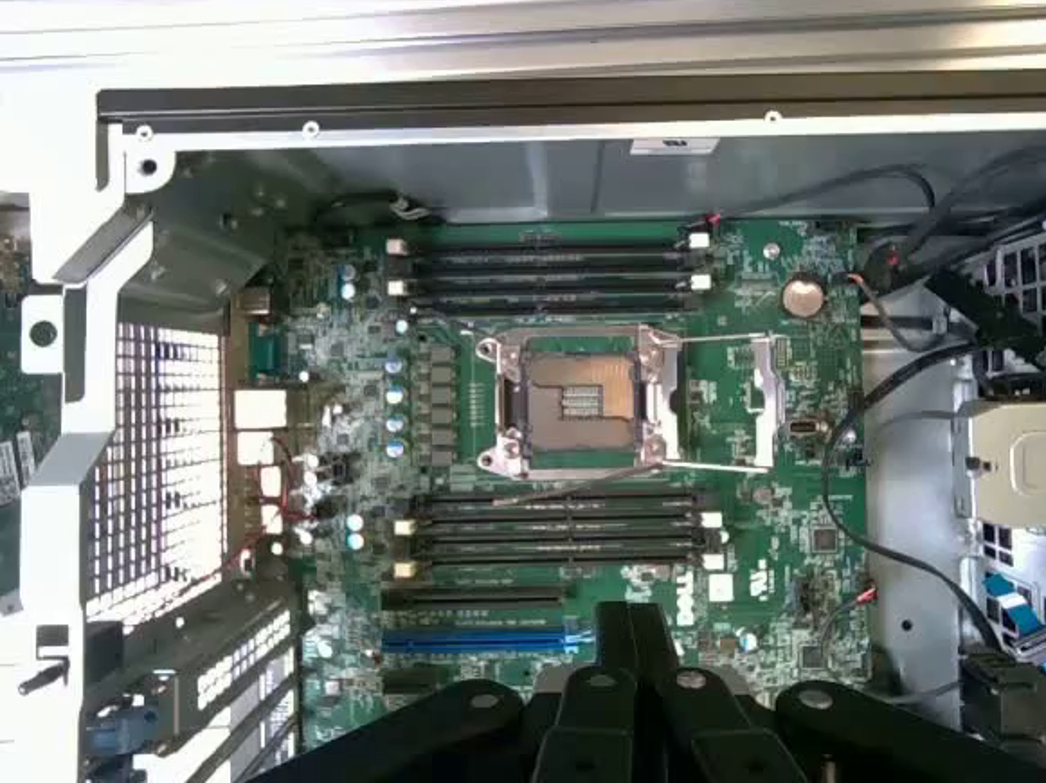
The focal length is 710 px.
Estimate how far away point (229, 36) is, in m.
0.384
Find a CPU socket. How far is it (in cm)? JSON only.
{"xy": [586, 409], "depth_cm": 35.6}
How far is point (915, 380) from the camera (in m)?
0.367
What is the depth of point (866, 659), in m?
0.352
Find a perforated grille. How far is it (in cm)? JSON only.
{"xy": [157, 499], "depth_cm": 27.1}
